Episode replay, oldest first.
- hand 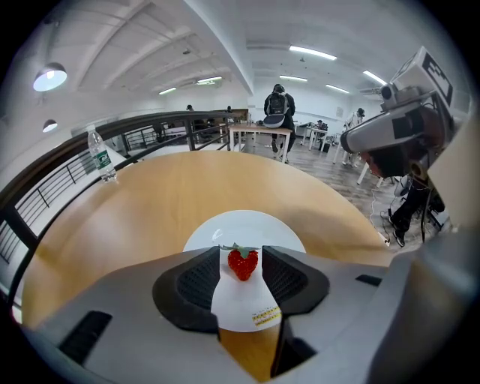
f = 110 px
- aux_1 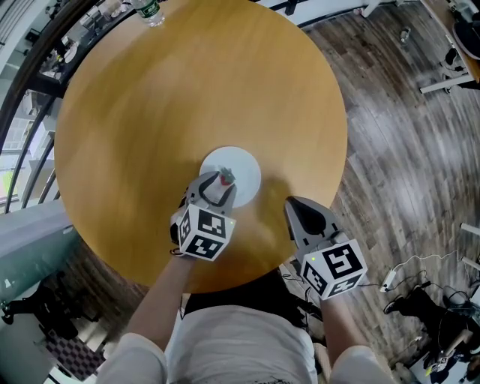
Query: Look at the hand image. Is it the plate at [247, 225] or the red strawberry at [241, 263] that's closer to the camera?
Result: The red strawberry
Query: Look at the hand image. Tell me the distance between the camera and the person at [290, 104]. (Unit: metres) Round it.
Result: ~1.54 meters
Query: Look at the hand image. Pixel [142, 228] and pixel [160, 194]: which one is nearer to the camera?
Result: Pixel [142, 228]
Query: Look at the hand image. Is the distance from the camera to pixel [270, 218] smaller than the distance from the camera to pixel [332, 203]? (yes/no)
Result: Yes
